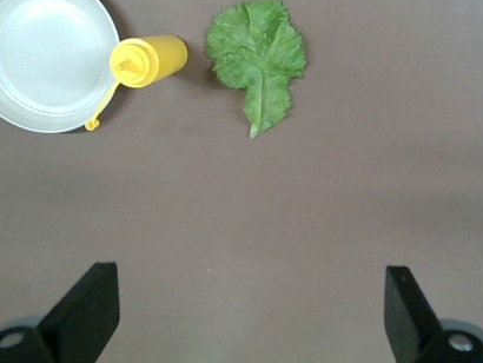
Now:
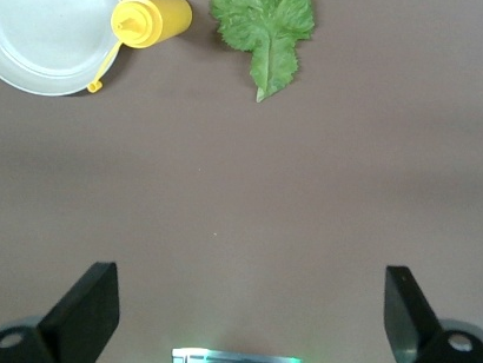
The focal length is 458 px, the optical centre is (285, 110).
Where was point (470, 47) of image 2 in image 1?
[456, 83]
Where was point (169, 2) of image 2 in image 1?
[165, 43]
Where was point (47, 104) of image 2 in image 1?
[45, 141]
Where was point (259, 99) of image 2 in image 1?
[253, 135]
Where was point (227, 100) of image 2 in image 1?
[222, 136]
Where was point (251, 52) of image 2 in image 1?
[245, 90]
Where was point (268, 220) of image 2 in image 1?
[262, 255]
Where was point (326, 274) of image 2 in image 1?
[321, 309]
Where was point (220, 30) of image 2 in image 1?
[215, 68]
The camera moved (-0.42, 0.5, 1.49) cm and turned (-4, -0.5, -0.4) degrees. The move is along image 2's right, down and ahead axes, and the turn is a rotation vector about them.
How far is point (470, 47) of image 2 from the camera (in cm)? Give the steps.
In image 1: (456, 83)
Lens distortion: small
Corrected for the turn = (456, 83) rotated by (4, 0.5, 0.4) degrees = (462, 52)
Disparity in x = 462 − 470 = -8 px, too small to triangulate
Depth by eye ≈ 55.0 cm
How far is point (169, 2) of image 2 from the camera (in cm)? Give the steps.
In image 1: (165, 43)
Lens distortion: small
Corrected for the turn = (165, 43) rotated by (4, 0.5, 0.4) degrees = (168, 9)
Disparity in y = 9 − 2 = 7 px, too small to triangulate
Depth by eye ≈ 47.1 cm
